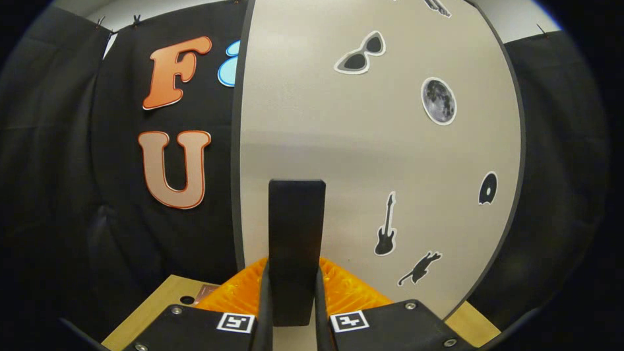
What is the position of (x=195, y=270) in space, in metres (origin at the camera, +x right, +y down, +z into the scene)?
(-0.485, 0.481, 0.724)

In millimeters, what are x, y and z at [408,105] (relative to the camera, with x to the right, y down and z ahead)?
(86, -66, 160)

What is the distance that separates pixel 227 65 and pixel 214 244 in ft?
2.458

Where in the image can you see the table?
[150,307]

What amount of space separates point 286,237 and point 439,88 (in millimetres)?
197

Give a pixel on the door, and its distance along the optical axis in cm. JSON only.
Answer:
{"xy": [367, 144], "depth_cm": 16.3}

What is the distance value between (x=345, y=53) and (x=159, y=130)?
741 mm

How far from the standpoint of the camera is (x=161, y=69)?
0.564 meters

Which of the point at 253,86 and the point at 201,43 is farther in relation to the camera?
the point at 201,43

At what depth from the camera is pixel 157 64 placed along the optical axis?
55.8cm

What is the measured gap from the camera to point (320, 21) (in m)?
0.143

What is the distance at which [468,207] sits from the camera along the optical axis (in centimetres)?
18.3

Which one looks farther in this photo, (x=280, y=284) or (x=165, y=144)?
(x=165, y=144)

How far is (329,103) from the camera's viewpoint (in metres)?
0.156

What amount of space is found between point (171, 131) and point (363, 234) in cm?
73.0

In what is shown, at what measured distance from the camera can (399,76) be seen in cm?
15.6

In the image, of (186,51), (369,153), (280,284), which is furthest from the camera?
(186,51)

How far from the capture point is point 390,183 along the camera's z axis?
6.69 inches

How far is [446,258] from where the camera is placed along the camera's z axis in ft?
0.629
